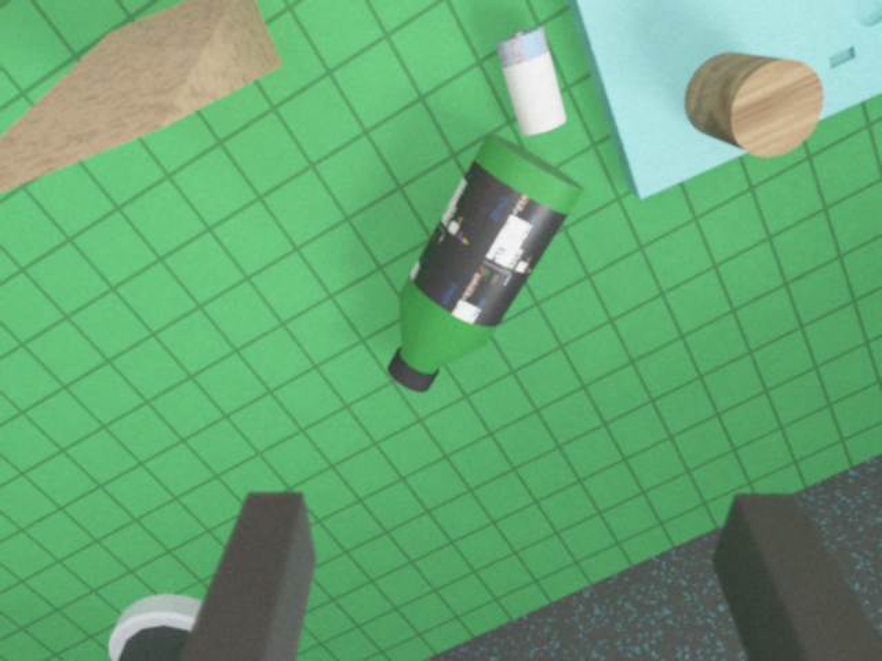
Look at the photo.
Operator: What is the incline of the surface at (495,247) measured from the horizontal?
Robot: Roughly 7 degrees
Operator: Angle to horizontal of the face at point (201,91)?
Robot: Roughly 90 degrees
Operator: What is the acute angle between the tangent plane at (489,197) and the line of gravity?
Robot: Roughly 52 degrees
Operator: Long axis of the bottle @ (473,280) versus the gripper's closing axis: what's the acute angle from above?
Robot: Roughly 61 degrees
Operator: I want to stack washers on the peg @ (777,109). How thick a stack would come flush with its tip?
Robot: Roughly 6 cm
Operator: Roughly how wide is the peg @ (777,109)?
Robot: Roughly 4 cm
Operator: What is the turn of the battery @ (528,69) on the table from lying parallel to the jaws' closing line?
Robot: Roughly 71 degrees
